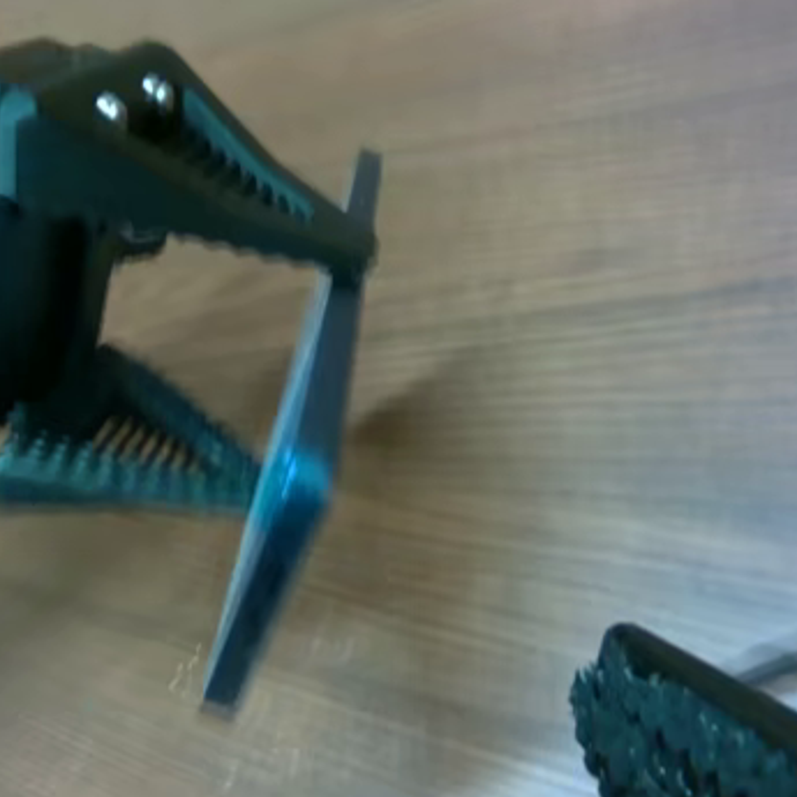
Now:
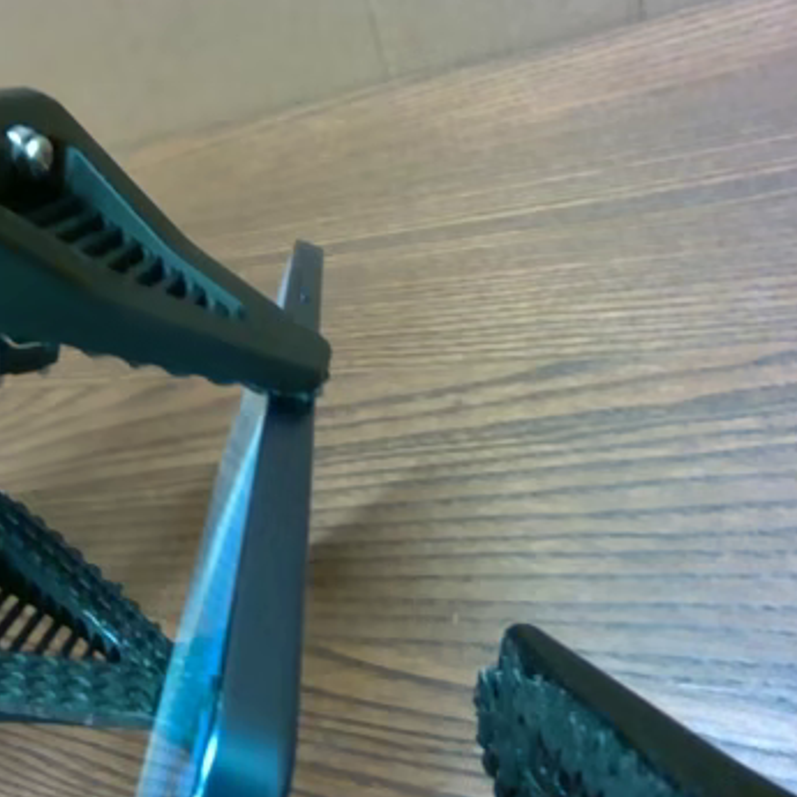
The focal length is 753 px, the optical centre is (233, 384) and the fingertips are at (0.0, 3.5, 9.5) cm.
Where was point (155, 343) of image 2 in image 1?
[253, 238]
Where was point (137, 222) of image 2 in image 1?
[236, 147]
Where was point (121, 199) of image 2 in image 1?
[224, 129]
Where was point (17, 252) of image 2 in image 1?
[161, 178]
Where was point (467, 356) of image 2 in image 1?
[517, 251]
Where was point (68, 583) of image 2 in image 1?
[183, 416]
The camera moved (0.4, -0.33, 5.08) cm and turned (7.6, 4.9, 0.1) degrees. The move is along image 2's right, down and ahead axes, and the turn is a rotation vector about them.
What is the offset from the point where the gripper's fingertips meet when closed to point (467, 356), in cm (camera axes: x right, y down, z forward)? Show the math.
In image 1: (517, 251)
Lens distortion: small
With the camera's turn undone = (517, 251) rotated by (-7.6, -4.9, -0.1) degrees = (442, 354)
Parallax in x = 442 - 467 = -25 px
Pixels from centre = 442 - 233 = 209 px
Depth = (focal length · move right - pixels from centre · move ahead) / parallax = (753 · 0.4 - 209 · 5.08) / (-25) = (301.2 - 1061.72) / (-25) = -760.52 / (-25) = 30.4 cm
Right of the camera = (x - centre x) · depth / focal length = (467 - 233) · 30.4 / 753 = 9.4 cm
Down from the camera = (y - centre y) · depth / focal length = (356 - 384) · 30.4 / 753 = -1.1 cm
From the fingertips = (right, down, depth) - fingertips = (9.4, -1.1, 30.4) - (0.0, 3.5, 9.5) = (9.4, -4.6, 20.9) cm
Would closing now pinch that exact spot? no
